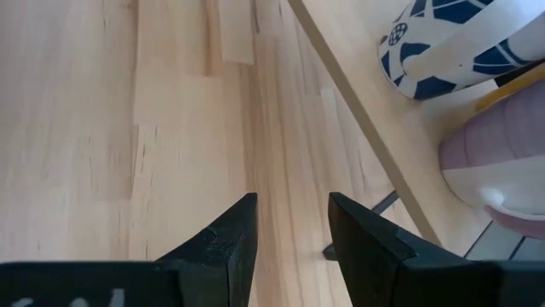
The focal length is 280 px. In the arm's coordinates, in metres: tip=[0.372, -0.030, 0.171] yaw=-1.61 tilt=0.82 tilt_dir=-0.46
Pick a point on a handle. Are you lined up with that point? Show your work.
Handle: at (504, 17)
Spot straight below the gripper: (206, 238)
Gap right in the image ≈ 0.084 m
Gap up in the image ≈ 0.083 m
Image right, in the arm's axes = (cos(yaw), sin(yaw)) = (cos(-1.61), sin(-1.61)) = (-0.039, -0.999)
Image up, in the arm's axes = (-sin(yaw), cos(yaw)) = (0.999, -0.039)
Move = gap right × image right + gap up × image up = 0.084 × (-0.039, -0.999) + 0.083 × (0.999, -0.039) = (0.080, -0.087) m
Goal = tip + move = (0.372, -0.030) + (0.080, -0.087) = (0.452, -0.117) m
Distance to move = √(0.080² + (-0.087)²) = 0.118 m
Lined up (within 0.02 m)? 0.118 ≥ 0.02, so no
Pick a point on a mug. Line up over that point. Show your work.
Mug: at (456, 42)
Spot straight below the gripper: (206, 238)
Gap right in the image ≈ 0.094 m
Gap up in the image ≈ 0.096 m
Image right, in the arm's axes = (cos(yaw), sin(yaw)) = (cos(-1.61), sin(-1.61)) = (-0.039, -0.999)
Image up, in the arm's axes = (-sin(yaw), cos(yaw)) = (0.999, -0.039)
Move = gap right × image right + gap up × image up = 0.094 × (-0.039, -0.999) + 0.096 × (0.999, -0.039) = (0.092, -0.098) m
Goal = tip + move = (0.372, -0.030) + (0.092, -0.098) = (0.464, -0.128) m
Distance to move = √(0.092² + (-0.098)²) = 0.134 m
Lined up before the move (within 0.02 m)? 0.134 ≥ 0.02, so no
